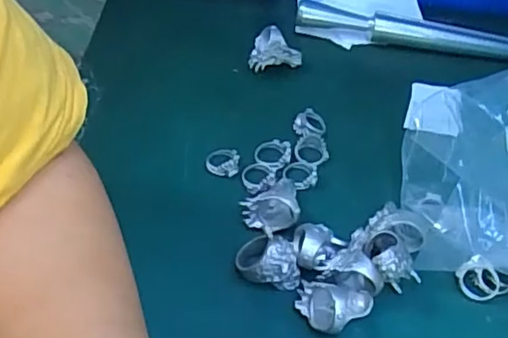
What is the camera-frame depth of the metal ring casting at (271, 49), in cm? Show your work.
Edges: (248, 58), (302, 58)
Physical span across the line of sight ~ 3.9 cm
Span in pixels = 302 - 248 = 54 px
Focal length ~ 590 px
Depth = focal length * physical span / span in pixels = 590 * 3.9 / 54 = 42.6 cm
